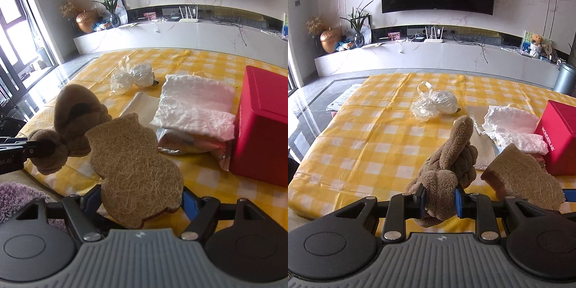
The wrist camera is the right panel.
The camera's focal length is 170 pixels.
Of the brown knotted plush toy at (452, 159) and the yellow checked tablecloth at (374, 137), which lies nearer to the camera? the brown knotted plush toy
distance from camera to the spot at pixel (380, 103)? Use centimetres. 47.1 cm
Which is nearer to the camera, would you say: the spot at pixel (416, 120) or the spot at pixel (434, 66)? the spot at pixel (416, 120)
How far does the yellow checked tablecloth at (374, 137) sit from the brown knotted plush toy at (452, 159)? Use centimetres. 26.6 cm
I'm trying to figure out how much farther back the spot at pixel (487, 39) is than the spot at pixel (505, 115). Any idea? Use centimetres. 128.3 cm
Estimate depth: the spot at pixel (468, 12). Use centimetres. 136.6 cm
Estimate the camera's range to the spot at pixel (409, 61). Use centimetres. 165.8 cm
